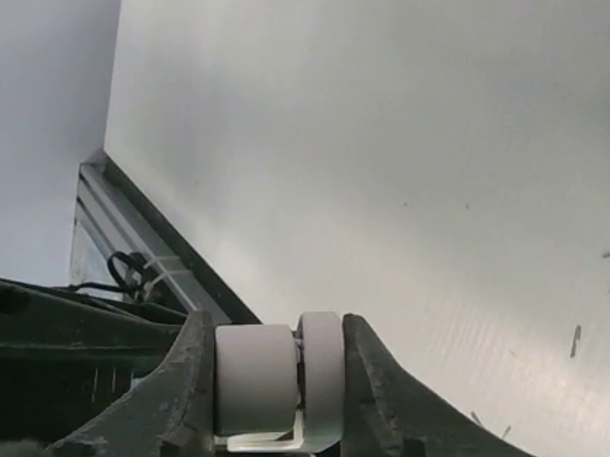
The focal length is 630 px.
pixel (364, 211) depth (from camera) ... 32.5 cm
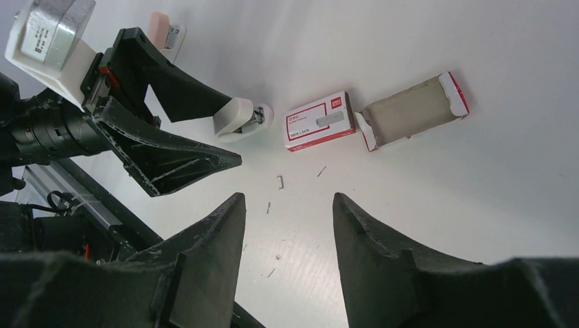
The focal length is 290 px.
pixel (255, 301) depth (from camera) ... 29.9 cm
